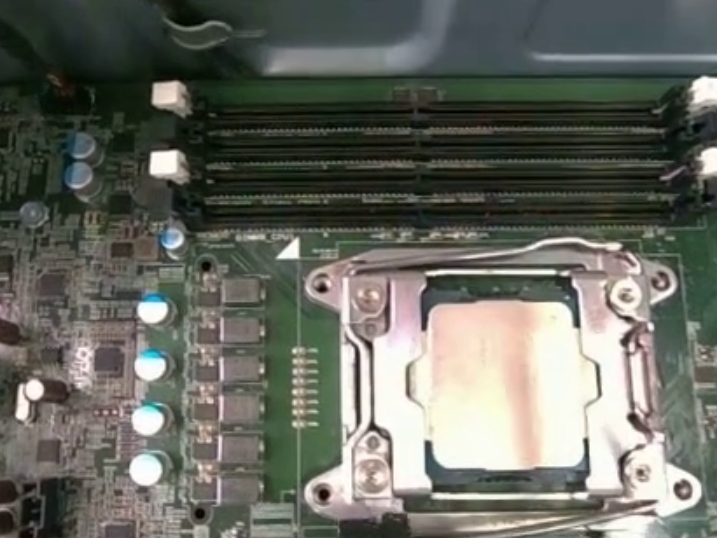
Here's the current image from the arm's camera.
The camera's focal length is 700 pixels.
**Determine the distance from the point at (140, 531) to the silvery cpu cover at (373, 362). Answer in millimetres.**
74

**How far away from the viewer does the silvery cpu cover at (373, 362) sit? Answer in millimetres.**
183

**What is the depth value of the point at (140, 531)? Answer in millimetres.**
175

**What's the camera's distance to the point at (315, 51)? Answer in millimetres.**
202

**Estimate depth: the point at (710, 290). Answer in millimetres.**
196

